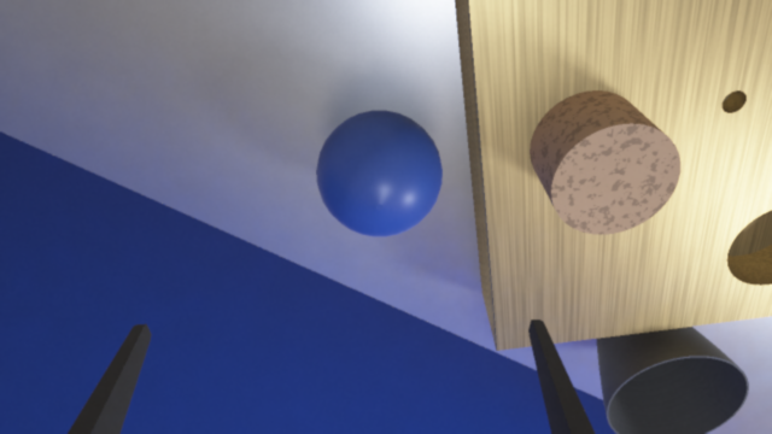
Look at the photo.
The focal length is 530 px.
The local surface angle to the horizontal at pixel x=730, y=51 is 0 degrees.
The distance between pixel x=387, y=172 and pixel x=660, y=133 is 4.0 in.
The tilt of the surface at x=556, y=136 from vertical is 0 degrees.
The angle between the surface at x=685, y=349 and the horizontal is 80 degrees.
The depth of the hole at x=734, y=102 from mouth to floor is 0.4 in.
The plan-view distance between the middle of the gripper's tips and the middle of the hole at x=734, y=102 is 6.0 in.
